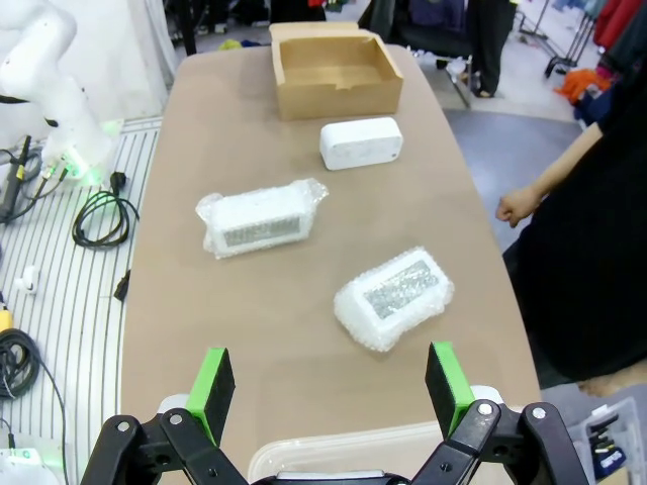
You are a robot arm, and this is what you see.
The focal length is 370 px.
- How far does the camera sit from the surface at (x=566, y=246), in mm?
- 540 mm or so.
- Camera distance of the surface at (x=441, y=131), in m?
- 0.703 m from the camera.
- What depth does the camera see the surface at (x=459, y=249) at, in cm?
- 56.6 cm.
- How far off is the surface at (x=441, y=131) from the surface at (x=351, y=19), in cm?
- Close to 245.1 cm.
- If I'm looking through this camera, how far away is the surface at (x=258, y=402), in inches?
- Close to 17.3 in.
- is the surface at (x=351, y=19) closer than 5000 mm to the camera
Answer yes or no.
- yes
